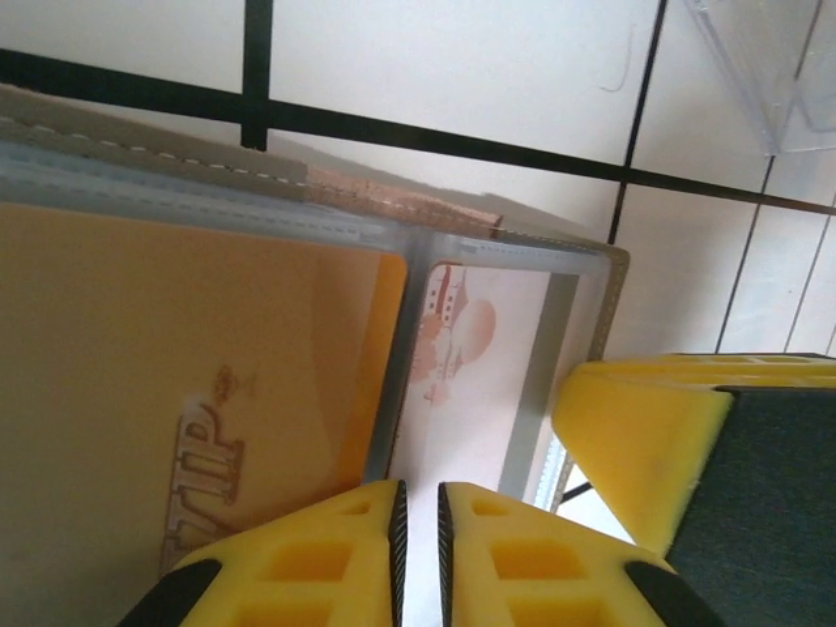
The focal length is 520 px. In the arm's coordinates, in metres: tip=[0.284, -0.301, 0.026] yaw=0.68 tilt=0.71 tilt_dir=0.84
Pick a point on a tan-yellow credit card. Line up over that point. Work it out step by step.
Tan-yellow credit card: pixel (196, 379)
Going straight down, the gripper lands at: (398, 484)
Gap right in the image: about -0.033 m
Gap up in the image: about 0.034 m
Image right, in the arm's axes = (cos(yaw), sin(yaw)) = (cos(0.68), sin(0.68)) = (0.778, 0.629)
Image up, in the arm's axes = (-sin(yaw), cos(yaw)) = (-0.629, 0.778)
Move = gap right * image right + gap up * image up = -0.033 * (0.778, 0.629) + 0.034 * (-0.629, 0.778) = (-0.047, 0.006) m
Target = tip + move = (0.284, -0.301) + (-0.047, 0.006) = (0.237, -0.295) m
Distance to move = sqrt((-0.047)^2 + 0.006^2) = 0.047 m
Lined up before moving (within 0.02 m)? 0.047 >= 0.02, so no
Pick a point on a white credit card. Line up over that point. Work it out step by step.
White credit card: pixel (470, 353)
Going straight down, the gripper lands at: (398, 484)
Gap right in the image: about 0.020 m
Gap up in the image: about 0.021 m
Image right, in the arm's axes = (cos(yaw), sin(yaw)) = (cos(0.68), sin(0.68)) = (0.778, 0.629)
Image up, in the arm's axes = (-sin(yaw), cos(yaw)) = (-0.629, 0.778)
Move = gap right * image right + gap up * image up = 0.020 * (0.778, 0.629) + 0.021 * (-0.629, 0.778) = (0.002, 0.029) m
Target = tip + move = (0.284, -0.301) + (0.002, 0.029) = (0.286, -0.272) m
Distance to move = sqrt(0.002^2 + 0.029^2) = 0.029 m
Lined up before moving (within 0.02 m)? 0.029 >= 0.02, so no
